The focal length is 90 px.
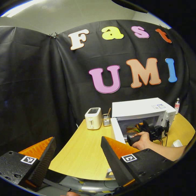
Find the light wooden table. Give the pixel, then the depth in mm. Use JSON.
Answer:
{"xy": [80, 152], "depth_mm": 451}

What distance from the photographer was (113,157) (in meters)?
0.081

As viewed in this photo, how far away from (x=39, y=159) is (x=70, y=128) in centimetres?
98.3

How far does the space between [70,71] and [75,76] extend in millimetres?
97

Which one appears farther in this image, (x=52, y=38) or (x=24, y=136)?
(x=52, y=38)

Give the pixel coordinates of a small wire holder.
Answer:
(106, 120)

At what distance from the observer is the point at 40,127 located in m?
0.501

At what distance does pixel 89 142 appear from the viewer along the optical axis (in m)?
0.551

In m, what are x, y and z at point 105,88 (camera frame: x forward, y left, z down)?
(0.871, -0.080, -0.112)

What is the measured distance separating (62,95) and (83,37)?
792mm

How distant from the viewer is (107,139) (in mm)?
130

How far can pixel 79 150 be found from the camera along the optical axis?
1.539 ft

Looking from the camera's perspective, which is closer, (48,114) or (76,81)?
(48,114)

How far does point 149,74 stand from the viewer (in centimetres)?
73.4

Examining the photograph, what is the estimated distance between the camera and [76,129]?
3.329 feet

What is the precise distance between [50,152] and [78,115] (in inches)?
36.96

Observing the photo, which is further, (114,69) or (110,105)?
(110,105)

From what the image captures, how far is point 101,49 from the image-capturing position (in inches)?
30.08

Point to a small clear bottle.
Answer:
(177, 105)

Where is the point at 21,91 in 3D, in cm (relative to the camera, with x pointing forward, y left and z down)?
(40.0, 48.1, -5.1)
